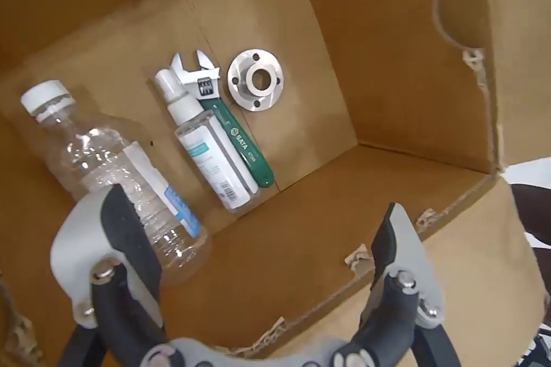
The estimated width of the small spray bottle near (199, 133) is 37 mm.
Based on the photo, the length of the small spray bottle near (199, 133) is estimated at 139 mm.
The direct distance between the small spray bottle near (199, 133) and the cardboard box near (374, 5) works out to 169 mm.
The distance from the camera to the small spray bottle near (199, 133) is 218 mm.
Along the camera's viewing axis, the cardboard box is 189 mm out.
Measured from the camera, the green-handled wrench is 231 mm away.
